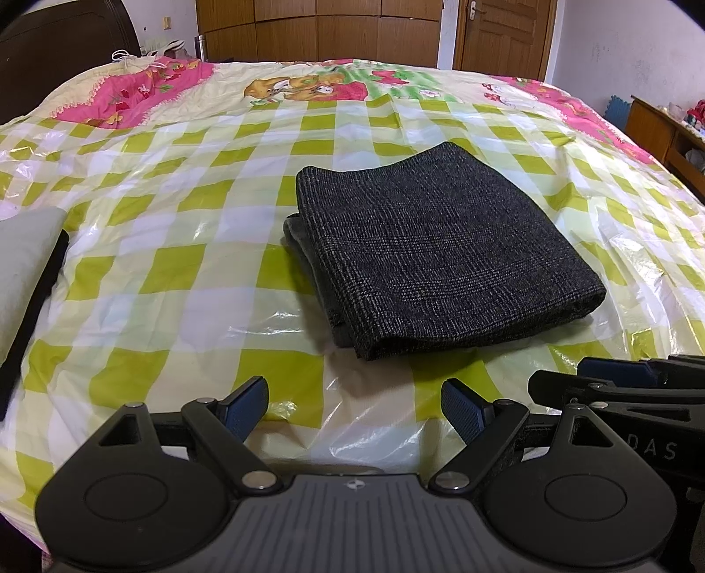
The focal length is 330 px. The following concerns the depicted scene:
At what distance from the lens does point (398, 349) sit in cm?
18.5

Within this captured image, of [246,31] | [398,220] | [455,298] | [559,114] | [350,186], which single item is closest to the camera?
[455,298]

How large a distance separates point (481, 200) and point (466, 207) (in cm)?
2.1

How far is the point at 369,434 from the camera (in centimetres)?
17.2

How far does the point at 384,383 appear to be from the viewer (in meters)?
0.19

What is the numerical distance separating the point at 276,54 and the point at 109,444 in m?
2.42

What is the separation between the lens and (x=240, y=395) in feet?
0.38

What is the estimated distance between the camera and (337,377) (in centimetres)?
19.5

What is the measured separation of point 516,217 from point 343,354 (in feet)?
0.61

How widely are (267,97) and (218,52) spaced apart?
178.1 centimetres

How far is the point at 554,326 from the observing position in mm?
216

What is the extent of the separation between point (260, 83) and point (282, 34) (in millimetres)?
1500

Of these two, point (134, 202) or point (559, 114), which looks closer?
point (134, 202)

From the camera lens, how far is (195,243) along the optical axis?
0.902ft

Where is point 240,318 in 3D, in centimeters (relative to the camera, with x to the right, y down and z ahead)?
(-8.1, 1.0, 22.4)

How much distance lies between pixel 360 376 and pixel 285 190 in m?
0.22

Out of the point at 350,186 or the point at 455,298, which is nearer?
the point at 455,298

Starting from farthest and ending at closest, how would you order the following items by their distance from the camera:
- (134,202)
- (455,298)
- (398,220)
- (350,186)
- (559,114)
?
(559,114), (134,202), (350,186), (398,220), (455,298)

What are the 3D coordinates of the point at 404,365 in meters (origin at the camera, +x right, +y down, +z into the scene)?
(0.031, 0.038, 0.200)

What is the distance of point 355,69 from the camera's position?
2.553ft

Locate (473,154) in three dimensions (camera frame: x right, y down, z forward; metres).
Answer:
(0.164, -0.206, 0.395)

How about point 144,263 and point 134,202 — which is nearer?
point 144,263

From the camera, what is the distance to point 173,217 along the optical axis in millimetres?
302
